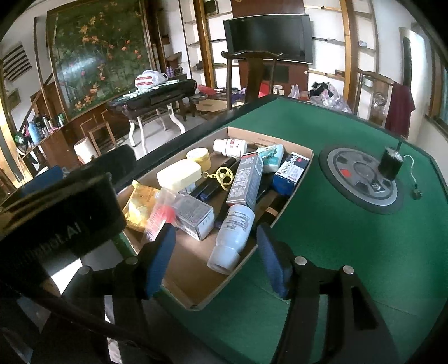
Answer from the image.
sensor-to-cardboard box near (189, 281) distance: 16.3 centimetres
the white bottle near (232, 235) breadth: 3.0 centimetres
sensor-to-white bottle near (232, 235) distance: 16.6 centimetres
